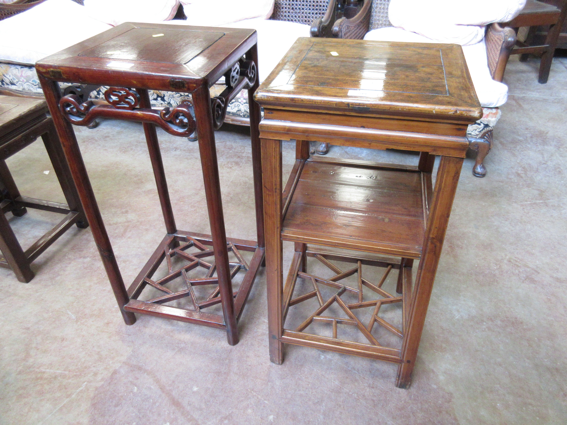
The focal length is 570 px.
Query: How much distance separates the camera from the spot at pixel (461, 324)? [meters]
Result: 1.69 meters.
Query: What's the distance from my viewpoint to the tapered leg @ (215, 206)? [meters]
Result: 1.37 meters.
Query: What's the distance to the leg foot @ (481, 153) from the camera position? [meters]
Result: 2.40 meters.
Query: Taking 1.3 meters as the threshold, is the white cushion @ (471, 57) beyond it from the camera?
Result: Yep.
Query: The spot at pixel (73, 244) — depth? [meters]
Result: 2.03 meters.
Query: Estimate the distance from the camera to the spot at pixel (481, 21). [meters]
Result: 2.48 meters.
Query: Let me check the distance from the tapered leg @ (215, 206) to the leg foot @ (481, 153). [meters]
Result: 1.46 meters.
Query: what depth is the spot at pixel (497, 181) at
[meters]
Result: 2.39 meters.
